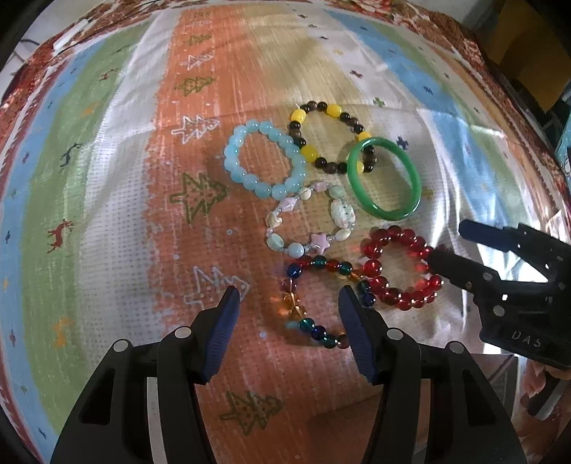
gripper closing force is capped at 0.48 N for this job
Depth of pixel (x=342, y=404) from the viewer (millimetres)?

114 mm

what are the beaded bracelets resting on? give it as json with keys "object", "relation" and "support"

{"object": "beaded bracelets", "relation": "on", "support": "striped patterned cloth"}

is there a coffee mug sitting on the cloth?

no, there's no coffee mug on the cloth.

Let me know the depth of the striped patterned cloth located at (x=104, y=200). [millimetres]

129 mm

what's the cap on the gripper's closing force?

the closing force is capped at 0.48 N.

What's the camera depth reading for pixel (x=180, y=339) (millimetres)?

67 mm

What's the range from the camera to pixel (x=425, y=120) (millimetres)?

208 mm

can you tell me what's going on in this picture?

several colorful beaded bracelets and a green ring-shaped band lie on a striped, patterned cloth, with black gripper fingers reaching in from the bottom and another black gripper at the right.

